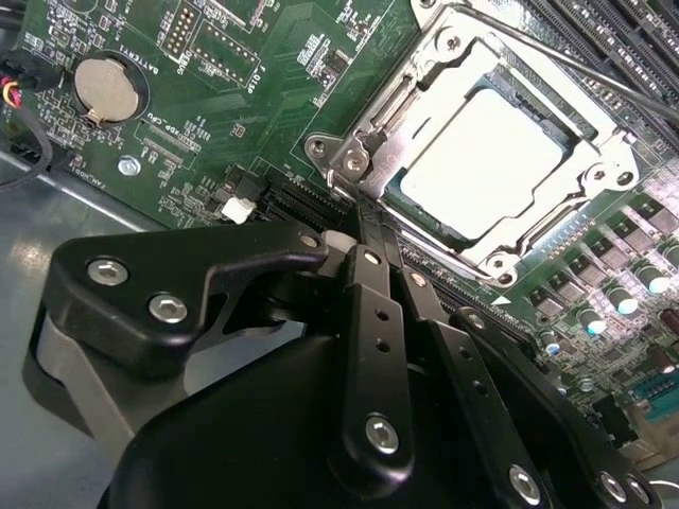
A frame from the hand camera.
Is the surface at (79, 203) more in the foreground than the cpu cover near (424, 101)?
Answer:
No
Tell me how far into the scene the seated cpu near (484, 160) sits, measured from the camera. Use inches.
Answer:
Around 5.5 in.
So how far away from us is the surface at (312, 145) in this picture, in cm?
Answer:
It's 14.7 cm away.
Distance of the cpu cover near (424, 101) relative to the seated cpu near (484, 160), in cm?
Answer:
2.8 cm
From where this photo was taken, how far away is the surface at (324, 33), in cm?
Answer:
12.7 cm or so.
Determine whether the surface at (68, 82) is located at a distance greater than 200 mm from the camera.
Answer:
No
